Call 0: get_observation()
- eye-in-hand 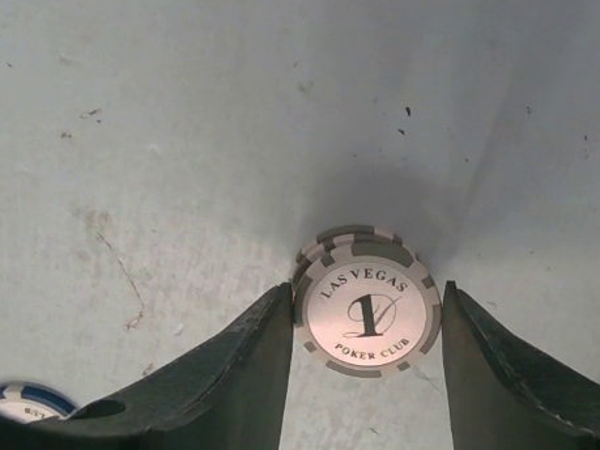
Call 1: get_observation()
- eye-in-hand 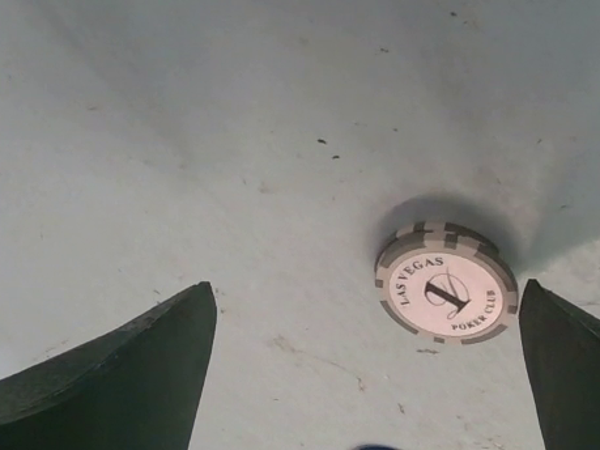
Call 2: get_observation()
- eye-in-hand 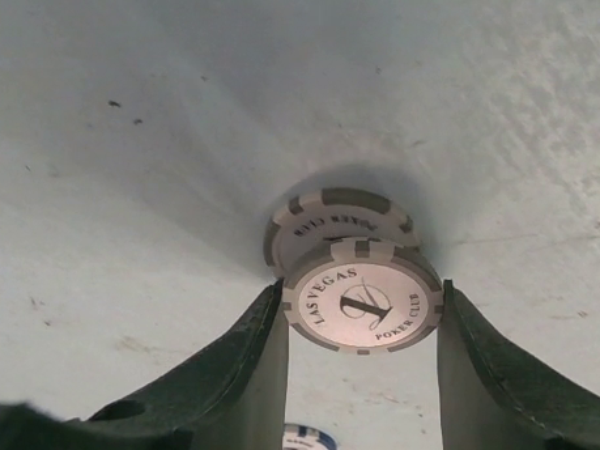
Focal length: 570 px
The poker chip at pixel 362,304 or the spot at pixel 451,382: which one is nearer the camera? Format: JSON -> {"estimate": "spot at pixel 451,382"}
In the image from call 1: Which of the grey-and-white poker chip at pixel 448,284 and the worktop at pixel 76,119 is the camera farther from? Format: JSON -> {"estimate": "worktop"}
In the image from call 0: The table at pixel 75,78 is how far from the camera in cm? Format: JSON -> {"estimate_cm": 14.8}
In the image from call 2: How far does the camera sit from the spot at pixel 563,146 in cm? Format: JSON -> {"estimate_cm": 11.7}
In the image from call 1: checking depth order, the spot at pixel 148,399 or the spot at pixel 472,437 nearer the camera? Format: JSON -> {"estimate": "spot at pixel 148,399"}
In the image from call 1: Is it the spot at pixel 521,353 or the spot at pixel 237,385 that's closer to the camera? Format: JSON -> {"estimate": "spot at pixel 521,353"}
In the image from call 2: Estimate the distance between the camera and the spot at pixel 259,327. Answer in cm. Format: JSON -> {"estimate_cm": 11.3}
